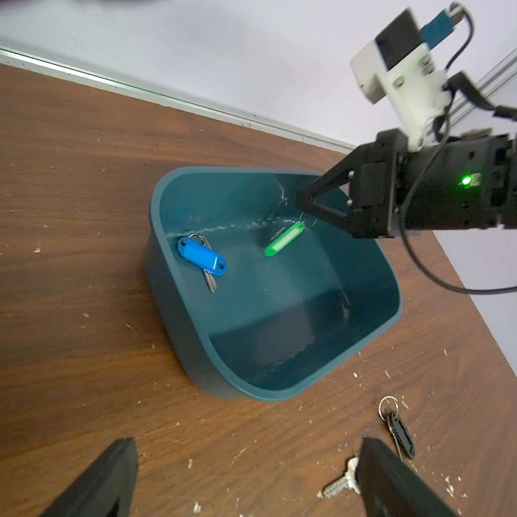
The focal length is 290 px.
Distance from the claw tips to the neon green-tagged key at (284, 239) is estimated at two hundred forty-two millimetres.
Considering the blue-tagged key at (201, 262) and the black-tagged key at (400, 431), the one nearest the gripper tips turns out to be the blue-tagged key.
